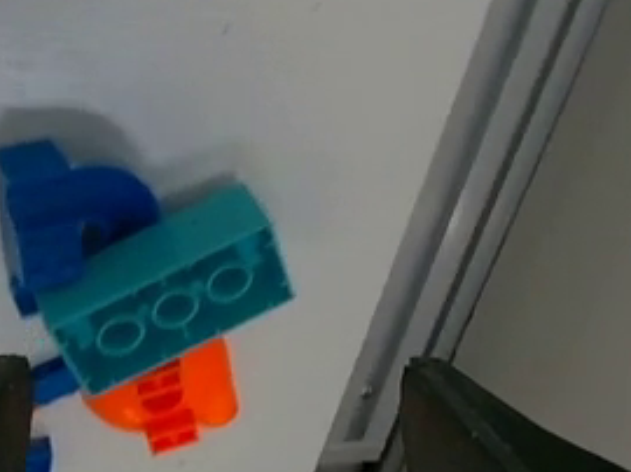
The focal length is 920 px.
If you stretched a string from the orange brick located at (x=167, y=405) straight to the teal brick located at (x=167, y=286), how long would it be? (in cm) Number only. 5.3
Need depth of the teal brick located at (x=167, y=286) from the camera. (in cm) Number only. 23.8
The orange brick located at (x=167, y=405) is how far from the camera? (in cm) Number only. 27.5
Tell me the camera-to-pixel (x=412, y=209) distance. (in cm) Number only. 28.4
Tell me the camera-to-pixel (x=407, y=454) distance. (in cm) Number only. 14.6
